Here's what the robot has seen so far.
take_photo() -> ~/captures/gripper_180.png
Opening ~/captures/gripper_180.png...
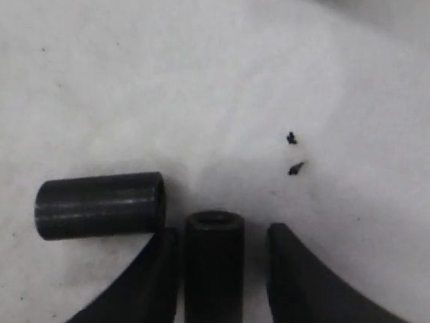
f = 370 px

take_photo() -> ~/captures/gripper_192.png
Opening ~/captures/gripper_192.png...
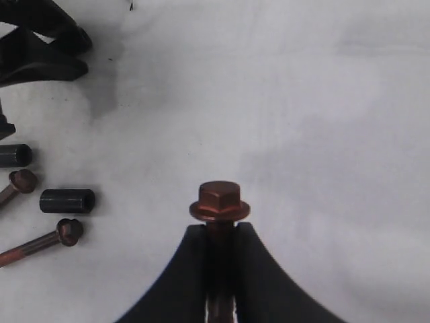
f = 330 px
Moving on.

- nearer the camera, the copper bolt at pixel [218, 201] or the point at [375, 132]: the copper bolt at pixel [218, 201]
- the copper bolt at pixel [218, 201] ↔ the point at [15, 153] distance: 21.2 cm
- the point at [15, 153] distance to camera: 25.0 cm
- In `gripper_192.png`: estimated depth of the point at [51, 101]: 26.7 cm
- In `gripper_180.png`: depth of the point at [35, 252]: 12.0 cm
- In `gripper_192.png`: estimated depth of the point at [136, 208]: 24.4 cm
